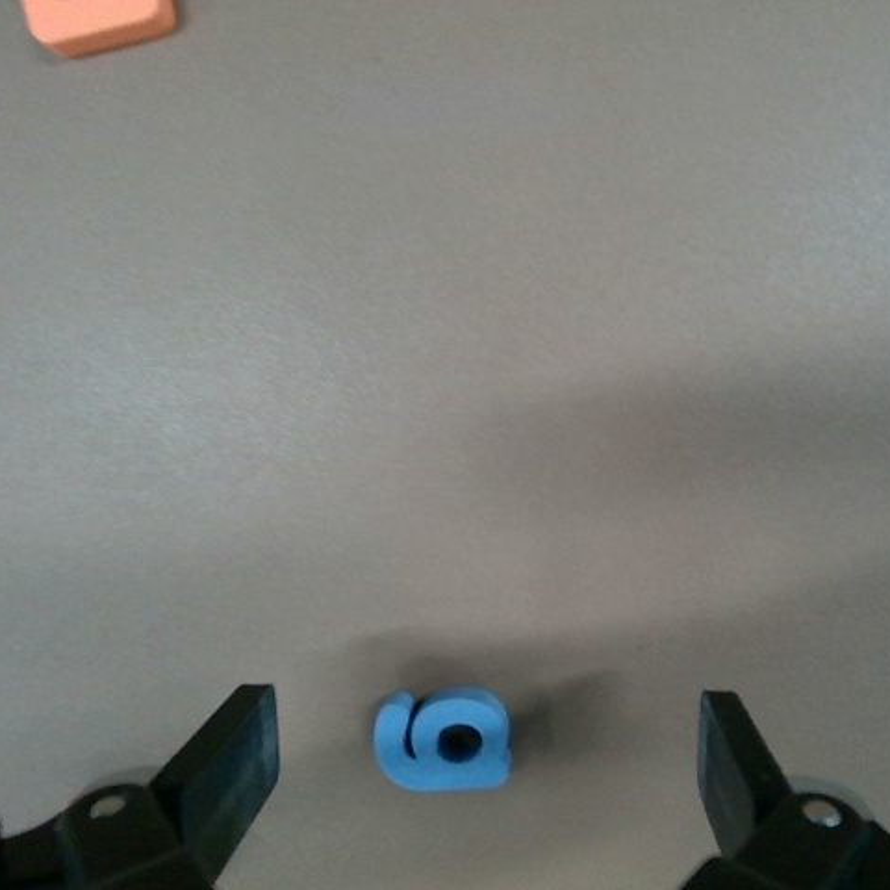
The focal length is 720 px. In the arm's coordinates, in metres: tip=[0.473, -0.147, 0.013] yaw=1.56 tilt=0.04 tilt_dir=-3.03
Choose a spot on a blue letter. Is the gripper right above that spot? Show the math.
Blue letter: at (442, 742)
Spot straight below the gripper: (492, 701)
Gap right in the picture: about -0.013 m
Gap up in the picture: about -0.011 m
Picture right, in the arm's axes = (cos(yaw), sin(yaw)) = (cos(1.56), sin(1.56)) = (0.011, 1.000)
Picture up, in the arm's axes = (-sin(yaw), cos(yaw)) = (-1.000, 0.011)
Move = gap right * picture right + gap up * picture up = -0.013 * (0.011, 1.000) + (-0.011) * (-1.000, 0.011) = (0.011, -0.013) m
Target = tip + move = (0.473, -0.147) + (0.011, -0.013) = (0.484, -0.160) m
Distance to move = sqrt(0.011^2 + (-0.013)^2) = 0.017 m
Lined up (within 0.02 m)? 0.017 < 0.02, so yes
